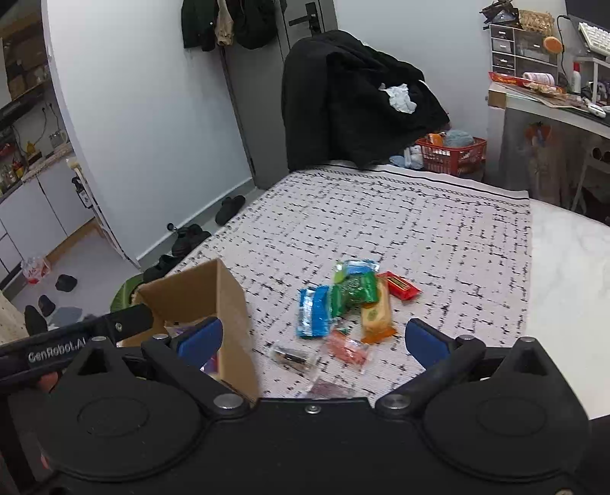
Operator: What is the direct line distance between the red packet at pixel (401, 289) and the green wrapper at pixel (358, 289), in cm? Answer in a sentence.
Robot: Between the red packet at pixel (401, 289) and the green wrapper at pixel (358, 289), the distance is 6.3 cm.
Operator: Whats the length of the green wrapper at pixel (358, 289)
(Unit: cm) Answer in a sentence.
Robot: Measured along its longest side, the green wrapper at pixel (358, 289) is about 6.7 cm.
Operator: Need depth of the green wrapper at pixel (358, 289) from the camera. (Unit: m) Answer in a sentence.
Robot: Along the camera's viewing axis, the green wrapper at pixel (358, 289) is 0.361 m out.
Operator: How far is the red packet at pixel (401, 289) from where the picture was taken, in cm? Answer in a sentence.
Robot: Seen from the camera, the red packet at pixel (401, 289) lies at a depth of 37.3 cm.
